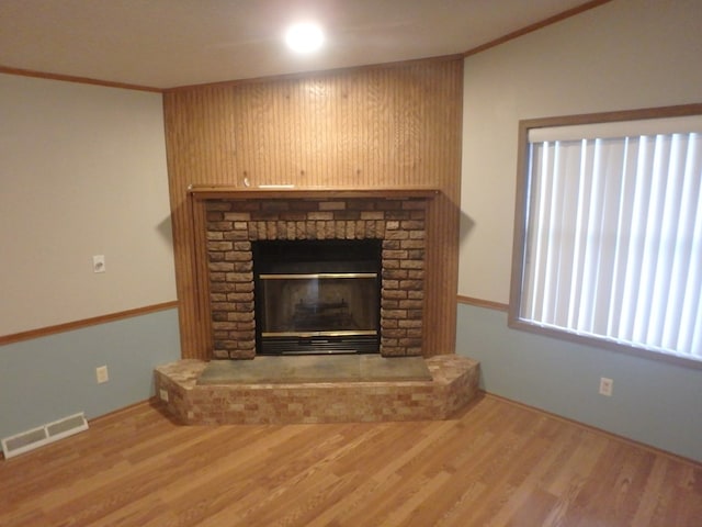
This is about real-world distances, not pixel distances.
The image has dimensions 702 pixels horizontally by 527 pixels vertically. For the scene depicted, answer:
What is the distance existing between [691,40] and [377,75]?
179cm

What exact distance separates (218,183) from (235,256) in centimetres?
56

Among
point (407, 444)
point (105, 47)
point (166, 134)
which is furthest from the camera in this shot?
point (166, 134)

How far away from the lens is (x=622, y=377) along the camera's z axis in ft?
8.29

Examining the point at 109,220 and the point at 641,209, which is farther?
the point at 109,220

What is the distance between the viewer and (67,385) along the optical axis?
277 cm

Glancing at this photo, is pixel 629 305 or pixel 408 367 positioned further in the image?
pixel 408 367

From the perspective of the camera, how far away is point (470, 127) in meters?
3.03

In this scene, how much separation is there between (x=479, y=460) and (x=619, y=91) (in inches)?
88.1

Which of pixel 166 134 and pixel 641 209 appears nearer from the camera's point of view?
pixel 641 209

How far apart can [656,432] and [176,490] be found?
2727 millimetres

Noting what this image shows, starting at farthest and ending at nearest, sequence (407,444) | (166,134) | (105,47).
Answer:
1. (166,134)
2. (407,444)
3. (105,47)

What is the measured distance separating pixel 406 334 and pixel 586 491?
4.73ft

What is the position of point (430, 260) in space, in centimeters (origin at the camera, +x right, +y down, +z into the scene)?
(61, -2, 322)

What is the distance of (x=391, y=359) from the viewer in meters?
3.16

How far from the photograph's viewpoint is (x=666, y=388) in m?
2.38

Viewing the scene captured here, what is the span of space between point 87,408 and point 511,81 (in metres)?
3.61

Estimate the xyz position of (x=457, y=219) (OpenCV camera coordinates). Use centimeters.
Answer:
(80, -33, 315)

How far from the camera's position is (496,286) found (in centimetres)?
304

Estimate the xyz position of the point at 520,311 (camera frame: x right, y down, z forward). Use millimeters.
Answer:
(1193, 336, 2955)

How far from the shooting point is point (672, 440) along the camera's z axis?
7.87 ft

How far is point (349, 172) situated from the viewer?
3129mm

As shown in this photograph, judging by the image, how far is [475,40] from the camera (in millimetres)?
2715
